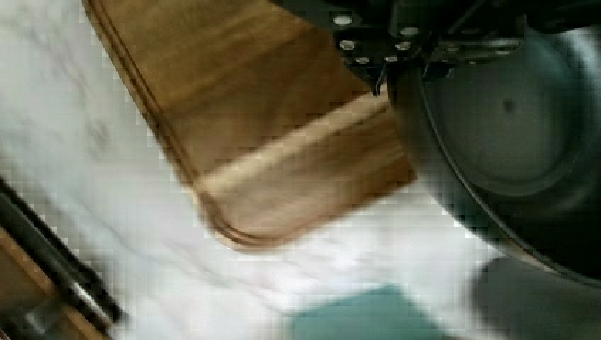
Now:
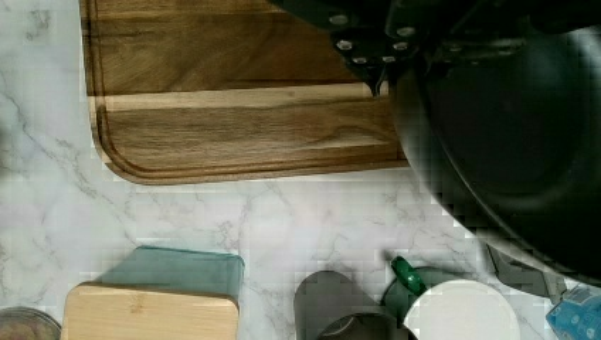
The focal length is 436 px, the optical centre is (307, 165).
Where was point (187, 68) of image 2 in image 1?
[267, 116]
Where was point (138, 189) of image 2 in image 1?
[269, 259]
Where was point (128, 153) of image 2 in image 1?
[247, 228]
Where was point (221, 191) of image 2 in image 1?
[351, 225]
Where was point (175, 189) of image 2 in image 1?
[304, 242]
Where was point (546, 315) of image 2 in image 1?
out of view
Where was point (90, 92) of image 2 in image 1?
[184, 182]
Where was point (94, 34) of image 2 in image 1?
[161, 123]
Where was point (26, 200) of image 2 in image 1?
[163, 319]
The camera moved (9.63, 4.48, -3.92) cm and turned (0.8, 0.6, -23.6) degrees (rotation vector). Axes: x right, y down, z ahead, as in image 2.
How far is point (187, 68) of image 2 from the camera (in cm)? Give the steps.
In image 1: (267, 116)
Lens distortion: small
Without the rotation = (267, 116) rotated by (-0.8, -0.6, 23.6) degrees = (284, 109)
Disparity in x = 284 - 187 = 97 px
Pixels from centre = 284 - 307 = -23 px
Depth = (focal length * move right - pixels from centre * move ahead) / disparity = (436 * 9.63 - (-23) * (-3.92)) / 97 = (4198.68 - 90.16) / 97 = 4108.52 / 97 = 42.4 cm
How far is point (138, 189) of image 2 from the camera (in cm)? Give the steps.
In image 1: (269, 259)
Lens distortion: small
Without the rotation = (269, 259) rotated by (-0.8, -0.6, 23.6) degrees = (229, 241)
Disparity in x = 229 - 138 = 91 px
Pixels from centre = 229 - 307 = -78 px
Depth = (focal length * move right - pixels from centre * move ahead) / disparity = (436 * 9.63 - (-78) * (-3.92)) / 91 = (4198.68 - 305.76) / 91 = 3892.92 / 91 = 42.8 cm
